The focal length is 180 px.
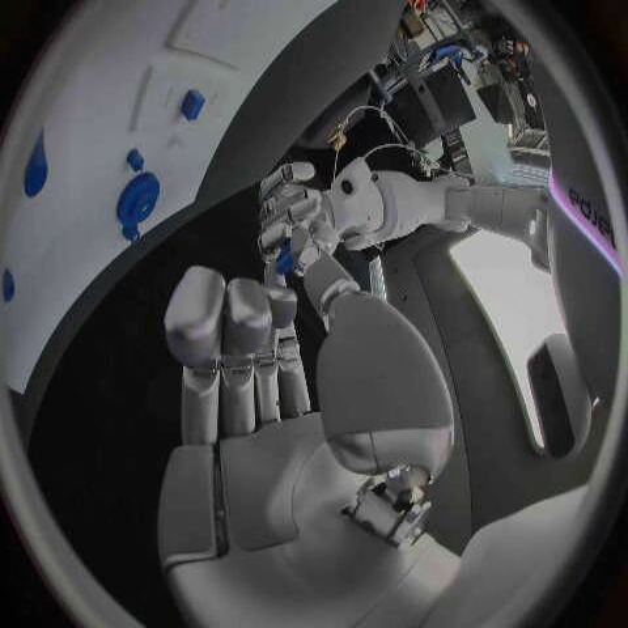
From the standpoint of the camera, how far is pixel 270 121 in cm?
29.0

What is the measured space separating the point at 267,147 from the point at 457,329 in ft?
6.344

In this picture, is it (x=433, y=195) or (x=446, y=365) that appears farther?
(x=446, y=365)

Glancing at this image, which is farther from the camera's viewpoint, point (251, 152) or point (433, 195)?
point (251, 152)

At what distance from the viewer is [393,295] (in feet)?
7.240

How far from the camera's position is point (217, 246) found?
0.789m

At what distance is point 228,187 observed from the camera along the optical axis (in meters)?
0.416

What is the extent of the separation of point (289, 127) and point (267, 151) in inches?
3.42

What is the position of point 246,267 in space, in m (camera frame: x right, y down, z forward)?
(-0.337, -0.199, 0.906)

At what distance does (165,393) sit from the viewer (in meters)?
0.428

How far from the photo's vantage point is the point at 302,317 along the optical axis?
116.4 cm

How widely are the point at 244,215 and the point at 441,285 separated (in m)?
2.113

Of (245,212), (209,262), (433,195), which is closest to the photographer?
(433,195)

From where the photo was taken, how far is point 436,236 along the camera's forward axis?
2114 mm

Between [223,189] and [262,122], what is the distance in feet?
0.606

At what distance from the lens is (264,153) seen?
0.433 m

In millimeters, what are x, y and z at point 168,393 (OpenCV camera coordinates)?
(-449, 204, 433)

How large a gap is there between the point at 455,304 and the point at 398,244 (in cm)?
138.8

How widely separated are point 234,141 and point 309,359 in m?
0.992

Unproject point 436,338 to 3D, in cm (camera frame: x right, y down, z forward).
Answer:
(129.5, 20.2, 150.8)

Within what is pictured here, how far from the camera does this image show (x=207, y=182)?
0.295m

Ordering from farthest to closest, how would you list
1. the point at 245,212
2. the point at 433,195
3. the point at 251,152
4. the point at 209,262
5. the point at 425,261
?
the point at 425,261
the point at 245,212
the point at 209,262
the point at 251,152
the point at 433,195

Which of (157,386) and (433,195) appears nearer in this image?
(433,195)
